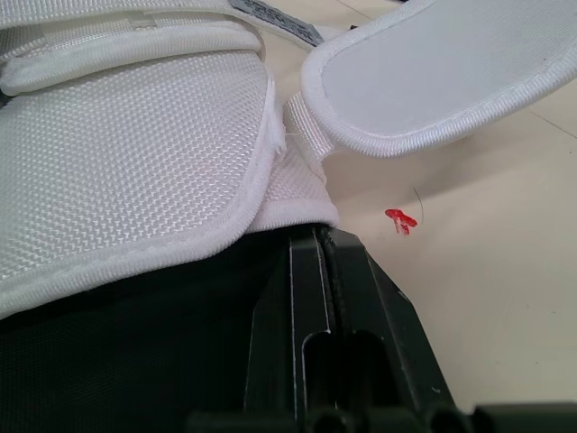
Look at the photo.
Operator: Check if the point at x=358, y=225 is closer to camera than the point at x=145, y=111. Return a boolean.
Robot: False
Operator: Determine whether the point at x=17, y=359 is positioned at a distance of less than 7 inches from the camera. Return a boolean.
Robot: True
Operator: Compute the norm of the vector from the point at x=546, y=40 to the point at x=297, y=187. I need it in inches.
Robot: 2.9 inches.
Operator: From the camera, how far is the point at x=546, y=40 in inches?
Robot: 3.5 inches.
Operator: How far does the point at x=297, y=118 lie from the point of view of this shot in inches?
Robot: 4.1 inches.
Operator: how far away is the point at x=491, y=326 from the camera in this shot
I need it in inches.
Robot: 3.9 inches.
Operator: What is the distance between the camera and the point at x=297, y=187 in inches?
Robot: 3.6 inches.
